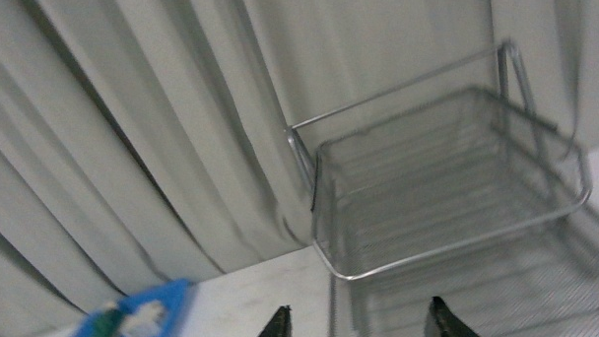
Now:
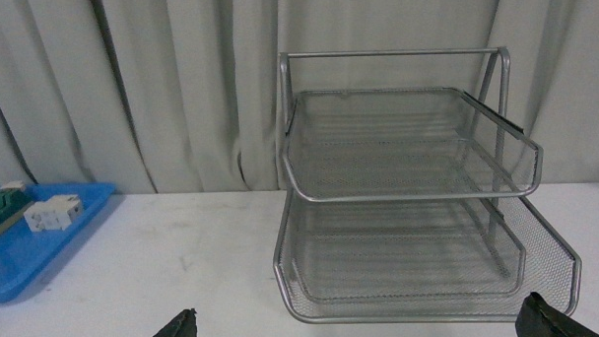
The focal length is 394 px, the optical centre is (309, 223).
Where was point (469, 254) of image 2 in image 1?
[544, 260]
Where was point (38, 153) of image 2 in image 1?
[119, 271]
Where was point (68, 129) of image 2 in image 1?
[135, 245]
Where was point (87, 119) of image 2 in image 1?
[146, 233]
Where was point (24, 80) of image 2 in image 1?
[89, 218]
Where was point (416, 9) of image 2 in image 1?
[405, 27]
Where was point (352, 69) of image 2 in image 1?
[363, 105]
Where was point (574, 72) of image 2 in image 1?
out of view
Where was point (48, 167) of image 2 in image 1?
[130, 279]
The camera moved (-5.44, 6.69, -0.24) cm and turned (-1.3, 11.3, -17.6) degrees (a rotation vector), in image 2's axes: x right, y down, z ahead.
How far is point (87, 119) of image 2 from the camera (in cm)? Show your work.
In image 1: (146, 233)
Lens distortion: small
Corrected for the turn = (146, 233) rotated by (1.3, -11.3, 17.6) degrees = (53, 157)
Parallax in y = 157 - 119 = 38 px
Pixels from centre = 157 - 223 = -66 px
Depth = (focal length · move down - pixels from centre · move ahead) / parallax = (394 · 6.69 - (-66) · (-0.24)) / 38 = (2635.86 - 15.84) / 38 = 2620.02 / 38 = 68.9 cm
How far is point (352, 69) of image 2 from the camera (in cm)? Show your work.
In image 1: (363, 105)
Lens distortion: small
Corrected for the turn = (363, 105) rotated by (1.3, -11.3, 17.6) degrees = (320, 107)
Parallax in y = 107 - 69 = 38 px
Pixels from centre = 107 - 223 = -116 px
Depth = (focal length · move down - pixels from centre · move ahead) / parallax = (394 · 6.69 - (-116) · (-0.24)) / 38 = (2635.86 - 27.84) / 38 = 2608.02 / 38 = 68.6 cm
